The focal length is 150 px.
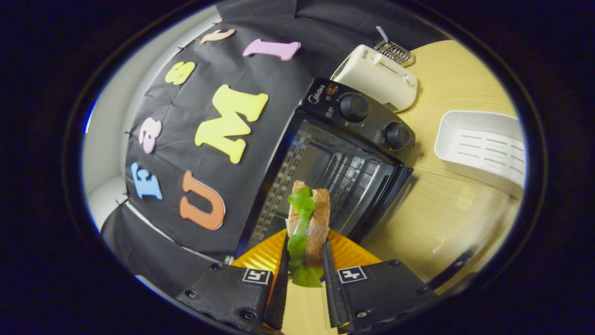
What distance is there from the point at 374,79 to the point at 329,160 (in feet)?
0.847

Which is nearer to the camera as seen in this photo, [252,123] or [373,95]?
[373,95]

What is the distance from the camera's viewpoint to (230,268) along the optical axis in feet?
0.203

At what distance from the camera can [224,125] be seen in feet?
1.884

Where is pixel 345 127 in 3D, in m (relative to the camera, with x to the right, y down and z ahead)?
(0.053, -0.055, 0.155)

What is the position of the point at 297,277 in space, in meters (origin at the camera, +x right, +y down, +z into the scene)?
(-0.001, 0.101, 0.095)

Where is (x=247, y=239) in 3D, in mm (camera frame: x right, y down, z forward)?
(-70, 106, 175)

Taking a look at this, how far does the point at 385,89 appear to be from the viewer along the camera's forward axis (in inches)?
8.11

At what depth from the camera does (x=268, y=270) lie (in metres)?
0.066

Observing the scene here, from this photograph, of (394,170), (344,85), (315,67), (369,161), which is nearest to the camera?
(344,85)

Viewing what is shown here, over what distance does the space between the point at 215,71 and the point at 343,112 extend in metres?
0.781

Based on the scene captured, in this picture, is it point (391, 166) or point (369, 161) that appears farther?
point (369, 161)

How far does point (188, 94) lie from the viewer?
52.4cm

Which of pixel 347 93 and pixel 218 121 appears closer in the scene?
pixel 347 93

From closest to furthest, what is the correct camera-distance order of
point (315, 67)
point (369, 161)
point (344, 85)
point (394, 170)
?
point (344, 85), point (394, 170), point (369, 161), point (315, 67)

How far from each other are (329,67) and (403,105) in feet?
1.572

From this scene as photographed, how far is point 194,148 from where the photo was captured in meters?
0.591

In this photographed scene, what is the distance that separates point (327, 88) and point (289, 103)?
18.23 inches

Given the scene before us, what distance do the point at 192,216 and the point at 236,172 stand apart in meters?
0.379

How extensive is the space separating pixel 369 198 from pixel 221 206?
2.110ft

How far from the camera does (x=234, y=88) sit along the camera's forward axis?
1.752ft

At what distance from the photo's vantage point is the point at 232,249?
596 millimetres

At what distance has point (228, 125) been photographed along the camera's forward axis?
0.574 metres
